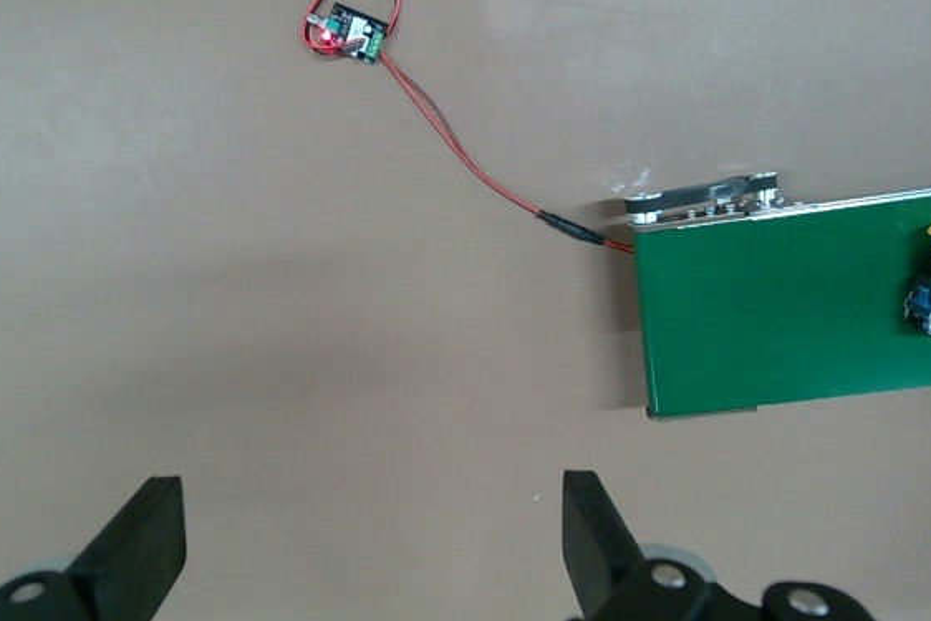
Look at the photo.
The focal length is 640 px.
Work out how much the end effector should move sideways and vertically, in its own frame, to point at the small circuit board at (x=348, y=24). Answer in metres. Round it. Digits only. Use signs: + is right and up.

[-0.05, 0.21]

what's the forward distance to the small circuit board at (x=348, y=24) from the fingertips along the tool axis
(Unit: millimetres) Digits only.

385

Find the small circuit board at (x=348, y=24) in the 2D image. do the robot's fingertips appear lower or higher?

lower

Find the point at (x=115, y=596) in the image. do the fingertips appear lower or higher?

higher

